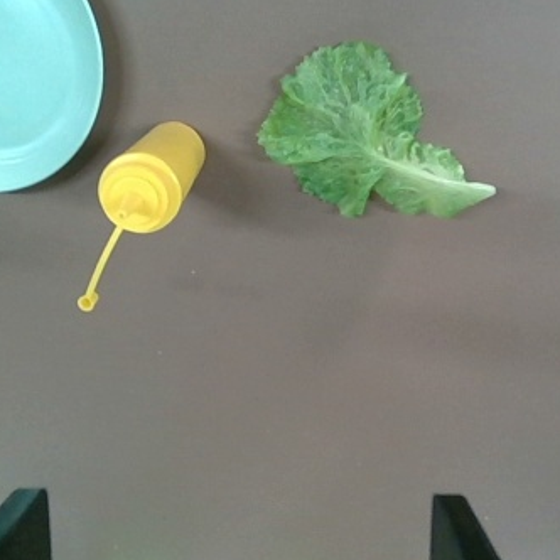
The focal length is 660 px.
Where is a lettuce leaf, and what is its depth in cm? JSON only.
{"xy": [343, 123], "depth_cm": 47.8}
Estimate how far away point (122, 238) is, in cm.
53.6
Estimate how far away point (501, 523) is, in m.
0.624
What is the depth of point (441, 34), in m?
0.469
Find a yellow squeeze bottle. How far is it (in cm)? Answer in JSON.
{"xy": [144, 184], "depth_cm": 36.3}
